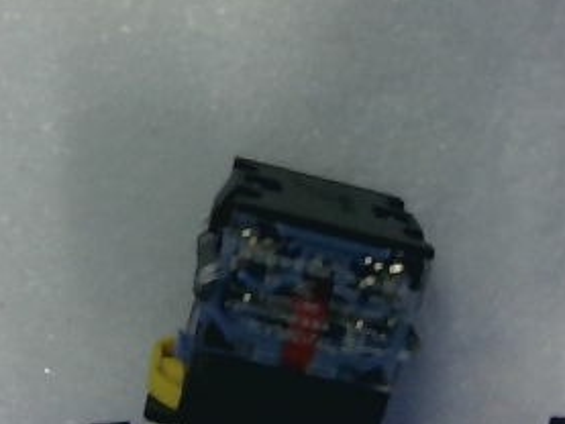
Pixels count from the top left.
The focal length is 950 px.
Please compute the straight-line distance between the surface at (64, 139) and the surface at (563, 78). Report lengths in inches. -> 4 inches
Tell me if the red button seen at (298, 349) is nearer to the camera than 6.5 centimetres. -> no
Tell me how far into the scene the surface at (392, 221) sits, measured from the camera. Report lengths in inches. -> 6 inches
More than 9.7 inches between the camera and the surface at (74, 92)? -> no
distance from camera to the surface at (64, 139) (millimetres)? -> 168 millimetres
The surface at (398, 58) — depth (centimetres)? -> 17 centimetres
